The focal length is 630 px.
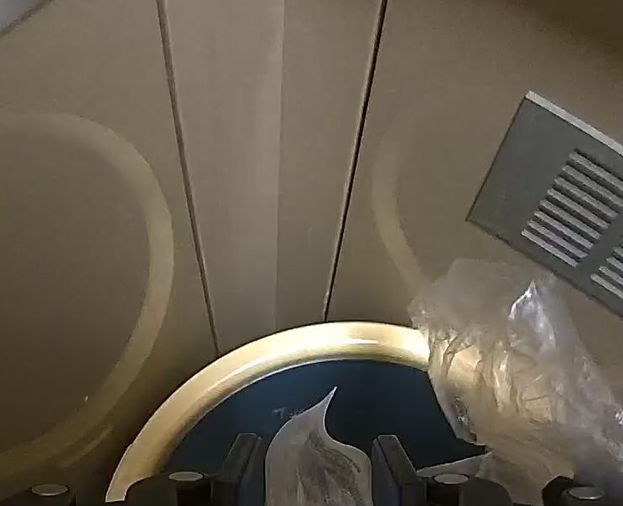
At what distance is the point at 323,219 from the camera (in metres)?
0.408

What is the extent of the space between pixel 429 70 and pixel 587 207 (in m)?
0.096

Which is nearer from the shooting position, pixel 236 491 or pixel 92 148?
pixel 236 491

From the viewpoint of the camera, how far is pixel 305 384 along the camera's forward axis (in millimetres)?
399

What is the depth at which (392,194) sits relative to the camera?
35.2 centimetres

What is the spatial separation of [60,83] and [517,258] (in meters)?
0.241

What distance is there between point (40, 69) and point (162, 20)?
0.055 m

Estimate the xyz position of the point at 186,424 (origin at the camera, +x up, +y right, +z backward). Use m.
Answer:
(-0.097, -0.072, -0.340)

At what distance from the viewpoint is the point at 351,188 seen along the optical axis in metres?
0.369

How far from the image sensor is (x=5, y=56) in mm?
158

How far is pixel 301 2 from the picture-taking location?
0.876 feet

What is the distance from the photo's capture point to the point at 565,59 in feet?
0.742

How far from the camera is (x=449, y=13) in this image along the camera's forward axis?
0.786ft

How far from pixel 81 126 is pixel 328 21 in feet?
0.402

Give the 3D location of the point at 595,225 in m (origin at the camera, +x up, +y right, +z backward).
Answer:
(0.014, 0.132, -0.269)

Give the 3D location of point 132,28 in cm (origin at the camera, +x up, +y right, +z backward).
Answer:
(7.8, -6.2, -20.0)

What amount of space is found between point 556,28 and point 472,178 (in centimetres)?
10.3

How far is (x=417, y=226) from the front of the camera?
14.13 inches

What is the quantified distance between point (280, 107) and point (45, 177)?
0.162 m
